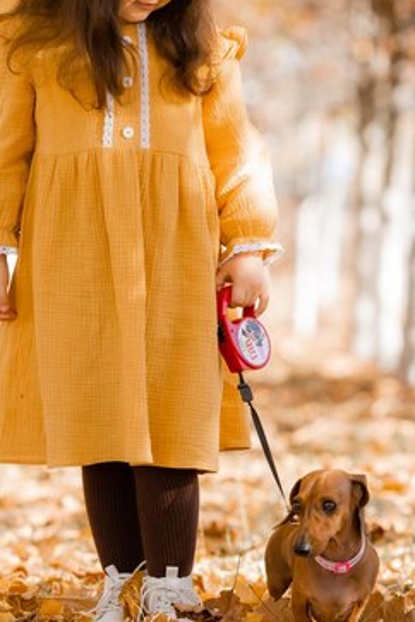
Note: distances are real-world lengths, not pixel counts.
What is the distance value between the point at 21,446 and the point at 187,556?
519mm

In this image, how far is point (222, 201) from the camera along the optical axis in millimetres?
6832

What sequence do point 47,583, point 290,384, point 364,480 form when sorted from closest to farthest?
point 364,480, point 47,583, point 290,384

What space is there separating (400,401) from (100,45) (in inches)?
450

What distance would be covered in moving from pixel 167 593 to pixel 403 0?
14.1 metres

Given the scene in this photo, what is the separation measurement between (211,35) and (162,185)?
0.49 meters

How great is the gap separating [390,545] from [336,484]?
2804mm

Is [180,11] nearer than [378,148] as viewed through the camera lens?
Yes

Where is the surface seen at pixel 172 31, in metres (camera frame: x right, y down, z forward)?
(-0.09, -0.73, 6.78)

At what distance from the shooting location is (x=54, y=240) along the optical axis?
6.54m

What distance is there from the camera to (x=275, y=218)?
6828 millimetres

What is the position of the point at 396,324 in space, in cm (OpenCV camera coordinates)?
(159, 11, 2177)

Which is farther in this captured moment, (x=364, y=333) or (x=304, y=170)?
(x=304, y=170)

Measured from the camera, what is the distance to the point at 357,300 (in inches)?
934

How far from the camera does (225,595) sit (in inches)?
269

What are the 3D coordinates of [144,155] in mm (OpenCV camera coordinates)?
(-158, -395, 6560)

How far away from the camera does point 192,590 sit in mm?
6780

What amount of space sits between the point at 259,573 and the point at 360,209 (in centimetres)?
1576

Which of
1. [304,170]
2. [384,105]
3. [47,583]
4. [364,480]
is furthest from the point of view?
[304,170]

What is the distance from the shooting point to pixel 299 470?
12241mm

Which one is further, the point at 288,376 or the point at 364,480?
the point at 288,376

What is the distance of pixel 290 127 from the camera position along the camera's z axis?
143ft

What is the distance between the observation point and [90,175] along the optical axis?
21.4 ft
